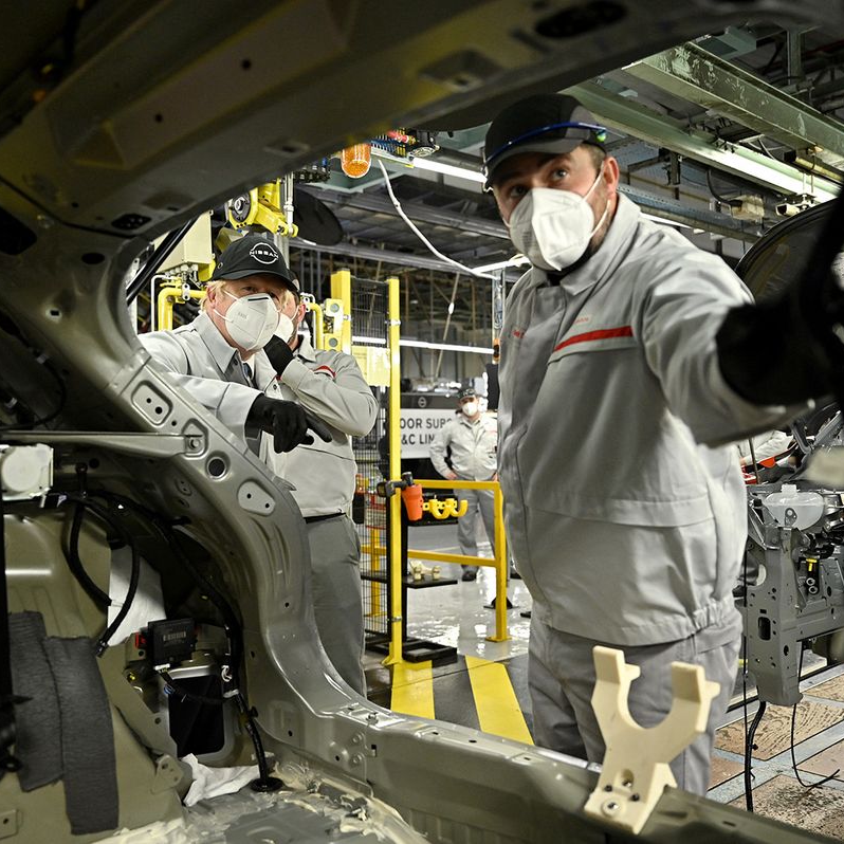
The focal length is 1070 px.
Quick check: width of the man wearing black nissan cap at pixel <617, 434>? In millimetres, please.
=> 471
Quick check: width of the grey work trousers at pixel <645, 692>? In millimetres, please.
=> 338
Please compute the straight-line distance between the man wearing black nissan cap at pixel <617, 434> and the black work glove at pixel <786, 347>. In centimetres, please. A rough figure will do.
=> 61
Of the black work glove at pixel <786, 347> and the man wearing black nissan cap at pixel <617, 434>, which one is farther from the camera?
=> man wearing black nissan cap
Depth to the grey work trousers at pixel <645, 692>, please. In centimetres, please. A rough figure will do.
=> 174
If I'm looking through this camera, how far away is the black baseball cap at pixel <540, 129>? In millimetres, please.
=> 1785
